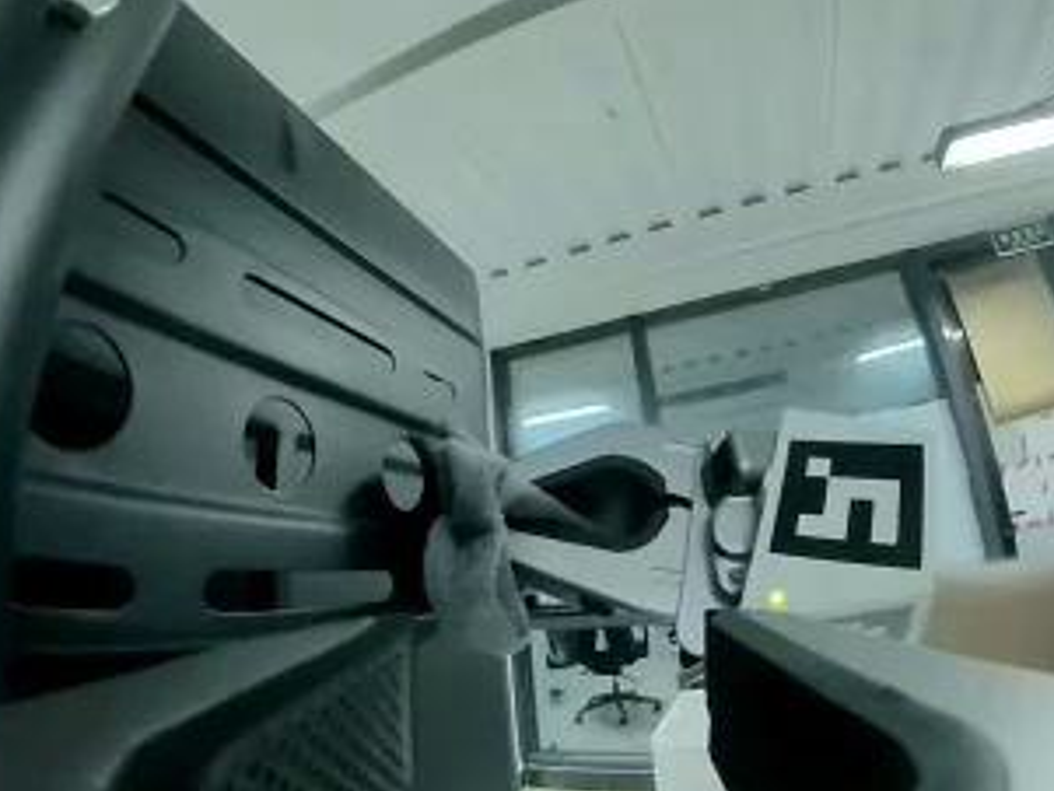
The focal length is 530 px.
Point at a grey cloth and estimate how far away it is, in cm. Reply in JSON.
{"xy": [474, 596], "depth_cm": 20.9}
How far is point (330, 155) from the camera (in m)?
0.376
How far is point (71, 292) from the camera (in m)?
0.158
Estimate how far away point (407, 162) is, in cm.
212.6
